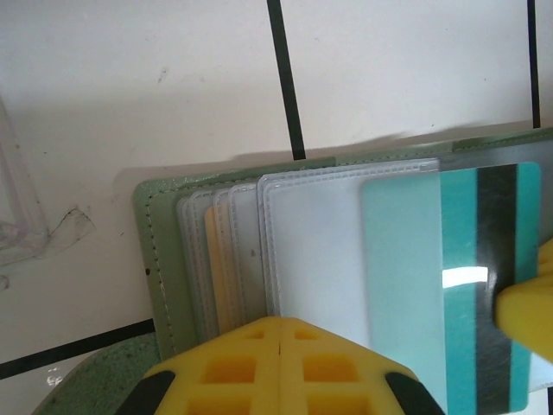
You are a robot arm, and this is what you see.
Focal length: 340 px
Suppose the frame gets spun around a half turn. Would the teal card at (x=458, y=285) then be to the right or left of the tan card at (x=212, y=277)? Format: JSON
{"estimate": "left"}

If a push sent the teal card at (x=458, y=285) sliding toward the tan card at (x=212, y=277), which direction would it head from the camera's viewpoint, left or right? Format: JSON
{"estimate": "left"}

